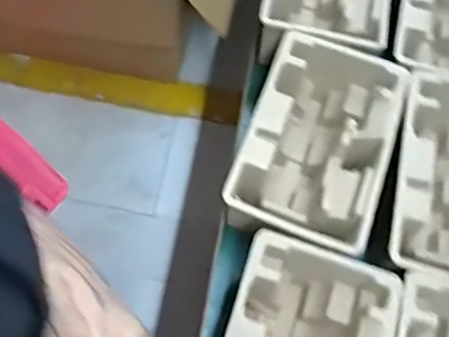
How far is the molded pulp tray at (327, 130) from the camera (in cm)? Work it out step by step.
Edges: (343, 46), (290, 234)
Actual size ≈ 22.1 cm
Size in pixels = √((343 − 290)² + (234 − 46)²) = 195 px
Focal length ≈ 560 px
Depth = focal length × actual size / size in pixels = 560 × 22.1 / 195 = 63.5 cm
